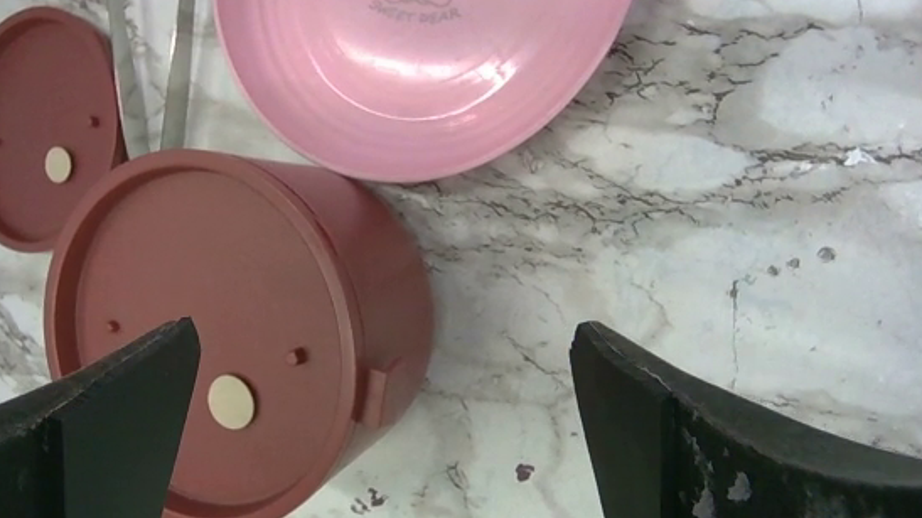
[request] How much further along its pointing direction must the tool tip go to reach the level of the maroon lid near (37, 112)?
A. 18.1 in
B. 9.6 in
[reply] B.
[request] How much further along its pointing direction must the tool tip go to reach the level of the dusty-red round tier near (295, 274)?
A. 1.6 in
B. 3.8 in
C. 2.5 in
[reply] C.
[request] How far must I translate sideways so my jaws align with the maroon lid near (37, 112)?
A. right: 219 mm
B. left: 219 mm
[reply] B.
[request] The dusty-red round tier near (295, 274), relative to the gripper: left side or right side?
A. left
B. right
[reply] A.
